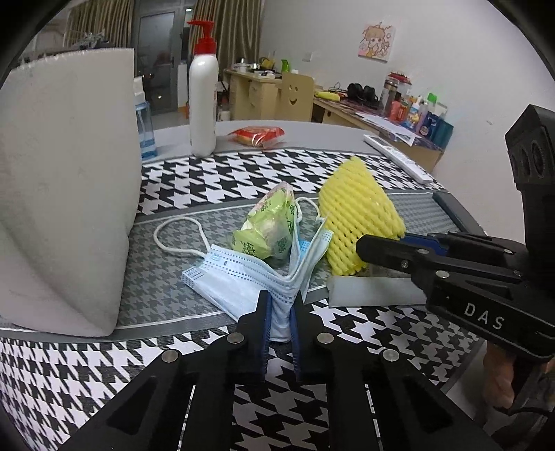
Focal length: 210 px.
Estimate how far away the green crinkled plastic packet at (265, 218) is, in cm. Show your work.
Physical span ≈ 3.5 cm
Endpoints: (247, 215), (294, 225)
Span in pixels = √((294 - 247)² + (225 - 215)²) = 48 px
Depth = focal length · physical span / span in pixels = 210 · 3.5 / 48 = 15.3 cm
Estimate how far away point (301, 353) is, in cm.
7.5
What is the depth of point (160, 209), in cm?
19.2
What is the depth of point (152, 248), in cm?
15.9
